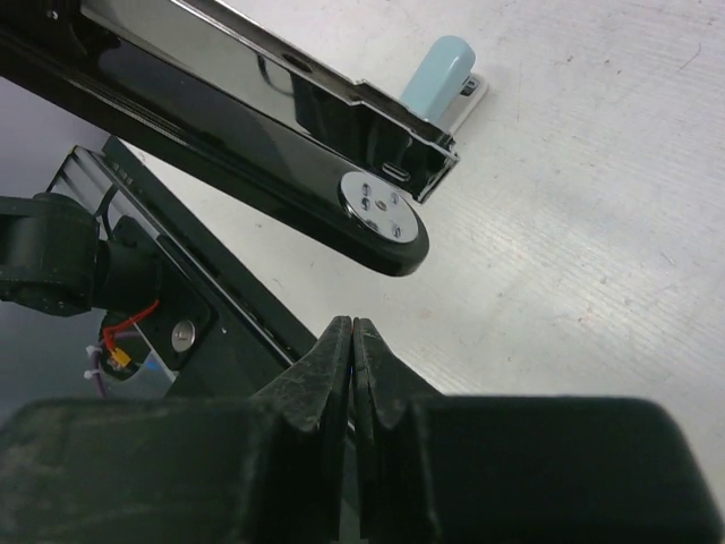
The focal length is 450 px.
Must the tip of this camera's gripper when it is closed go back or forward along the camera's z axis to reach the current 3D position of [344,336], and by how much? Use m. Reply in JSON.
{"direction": "back", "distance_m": 0.027}

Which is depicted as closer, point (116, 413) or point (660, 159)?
point (116, 413)

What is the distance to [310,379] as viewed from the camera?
3.55 inches

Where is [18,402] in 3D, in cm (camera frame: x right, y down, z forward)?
(-40.6, 15.7, 52.4)

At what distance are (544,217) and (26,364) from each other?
59.8 cm

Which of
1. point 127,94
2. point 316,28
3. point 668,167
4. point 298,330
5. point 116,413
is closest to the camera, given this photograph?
point 116,413

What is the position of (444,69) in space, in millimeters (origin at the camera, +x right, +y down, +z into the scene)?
(56, -133, 294)

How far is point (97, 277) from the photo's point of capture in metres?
0.381

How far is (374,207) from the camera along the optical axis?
118 millimetres

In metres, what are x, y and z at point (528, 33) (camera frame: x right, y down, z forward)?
(0.122, -0.172, 0.321)

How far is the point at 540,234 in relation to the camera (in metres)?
0.283

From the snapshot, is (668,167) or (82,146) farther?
(82,146)

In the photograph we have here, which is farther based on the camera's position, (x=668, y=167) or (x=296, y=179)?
(x=668, y=167)

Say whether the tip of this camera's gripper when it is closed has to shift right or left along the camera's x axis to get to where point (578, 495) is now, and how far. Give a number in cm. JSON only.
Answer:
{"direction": "right", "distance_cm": 1.7}

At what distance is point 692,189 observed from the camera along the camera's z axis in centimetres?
24.9

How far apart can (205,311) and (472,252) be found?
244 millimetres

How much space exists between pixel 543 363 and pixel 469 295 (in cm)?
6.2

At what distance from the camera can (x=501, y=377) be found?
0.899ft

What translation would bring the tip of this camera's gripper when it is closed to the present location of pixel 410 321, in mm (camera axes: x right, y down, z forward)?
(38, 17, 163)

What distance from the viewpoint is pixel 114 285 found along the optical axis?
0.396m

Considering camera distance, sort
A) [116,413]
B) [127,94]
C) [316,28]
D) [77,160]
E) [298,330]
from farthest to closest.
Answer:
[77,160]
[316,28]
[298,330]
[127,94]
[116,413]

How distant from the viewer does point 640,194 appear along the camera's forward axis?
0.261m

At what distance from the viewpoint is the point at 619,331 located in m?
0.250

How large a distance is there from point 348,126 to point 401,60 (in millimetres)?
296

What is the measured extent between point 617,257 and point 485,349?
3.73 inches

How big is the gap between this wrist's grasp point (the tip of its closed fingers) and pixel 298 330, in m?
0.218

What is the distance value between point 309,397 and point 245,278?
33.7 cm
